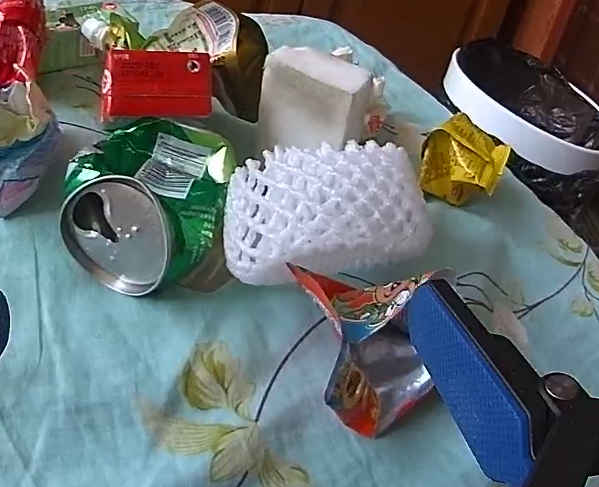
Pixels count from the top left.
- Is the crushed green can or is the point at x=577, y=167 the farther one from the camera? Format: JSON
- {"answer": "point at x=577, y=167"}
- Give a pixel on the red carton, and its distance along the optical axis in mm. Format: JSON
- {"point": [156, 83], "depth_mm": 202}
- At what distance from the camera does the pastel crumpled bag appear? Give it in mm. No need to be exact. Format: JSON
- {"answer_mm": 185}
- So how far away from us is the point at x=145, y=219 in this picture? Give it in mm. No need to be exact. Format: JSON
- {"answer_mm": 178}
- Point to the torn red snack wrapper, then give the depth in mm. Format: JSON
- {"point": [375, 336], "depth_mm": 185}
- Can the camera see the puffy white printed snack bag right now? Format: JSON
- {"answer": false}
